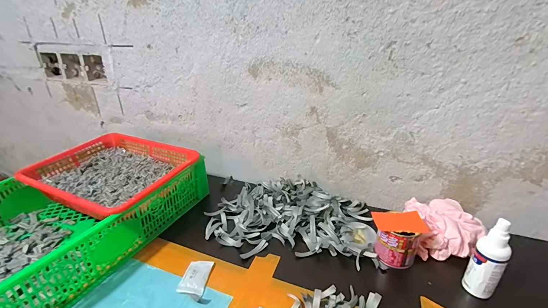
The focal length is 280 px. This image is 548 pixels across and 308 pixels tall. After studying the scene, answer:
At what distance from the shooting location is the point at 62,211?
58.6 centimetres

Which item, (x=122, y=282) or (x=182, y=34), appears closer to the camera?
(x=122, y=282)

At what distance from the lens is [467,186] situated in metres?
0.54

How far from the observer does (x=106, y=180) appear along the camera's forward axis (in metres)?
0.62

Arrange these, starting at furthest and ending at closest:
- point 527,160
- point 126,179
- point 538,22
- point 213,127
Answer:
point 213,127, point 126,179, point 527,160, point 538,22

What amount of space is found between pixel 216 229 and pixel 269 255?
0.395 ft

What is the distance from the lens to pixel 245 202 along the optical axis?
23.83 inches

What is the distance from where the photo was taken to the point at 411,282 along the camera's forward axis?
48.3cm

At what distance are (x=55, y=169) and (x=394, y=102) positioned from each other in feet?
2.36

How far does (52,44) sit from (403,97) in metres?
0.92

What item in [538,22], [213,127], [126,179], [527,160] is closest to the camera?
[538,22]

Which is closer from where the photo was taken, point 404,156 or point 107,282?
point 107,282

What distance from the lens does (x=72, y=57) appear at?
0.82 meters

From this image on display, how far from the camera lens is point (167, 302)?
415 millimetres

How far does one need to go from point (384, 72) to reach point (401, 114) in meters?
0.09

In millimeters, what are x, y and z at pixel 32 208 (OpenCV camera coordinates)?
(-491, 112, 573)

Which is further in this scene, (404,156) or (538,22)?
(404,156)

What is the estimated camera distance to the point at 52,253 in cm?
37.5

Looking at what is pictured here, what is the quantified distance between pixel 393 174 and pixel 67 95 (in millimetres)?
934

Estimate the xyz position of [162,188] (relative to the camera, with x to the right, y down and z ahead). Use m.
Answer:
(-0.212, 0.066, 0.536)

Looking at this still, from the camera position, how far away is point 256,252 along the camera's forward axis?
0.51 metres

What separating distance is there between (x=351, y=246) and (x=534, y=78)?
39.7 cm

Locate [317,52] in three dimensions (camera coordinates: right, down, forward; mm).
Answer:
(83, -195, 540)
